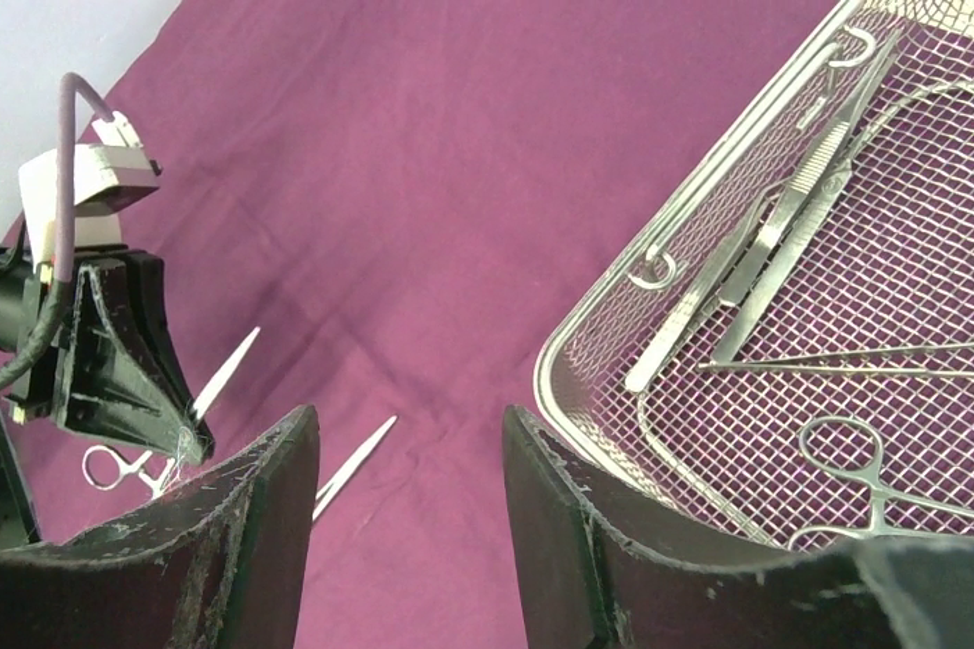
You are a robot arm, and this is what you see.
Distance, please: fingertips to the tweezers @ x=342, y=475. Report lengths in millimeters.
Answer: Roughly 221 millimeters.
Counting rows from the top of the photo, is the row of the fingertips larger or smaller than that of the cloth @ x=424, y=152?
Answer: Larger.
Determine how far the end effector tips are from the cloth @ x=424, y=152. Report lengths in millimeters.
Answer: Roughly 290 millimeters.
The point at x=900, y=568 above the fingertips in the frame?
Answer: No.
